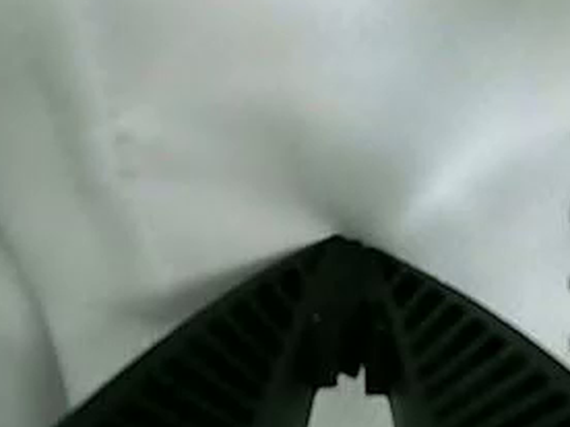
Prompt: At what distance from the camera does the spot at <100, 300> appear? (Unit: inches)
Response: 5.6 inches

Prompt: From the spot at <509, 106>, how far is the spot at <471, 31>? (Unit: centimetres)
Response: 1.2 centimetres

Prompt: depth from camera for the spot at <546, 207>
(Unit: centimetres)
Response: 13.4 centimetres

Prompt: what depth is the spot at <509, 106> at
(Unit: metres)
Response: 0.129 metres

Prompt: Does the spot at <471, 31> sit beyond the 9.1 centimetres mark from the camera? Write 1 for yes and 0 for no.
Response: 1

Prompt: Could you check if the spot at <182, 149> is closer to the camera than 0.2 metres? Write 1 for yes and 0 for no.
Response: 1

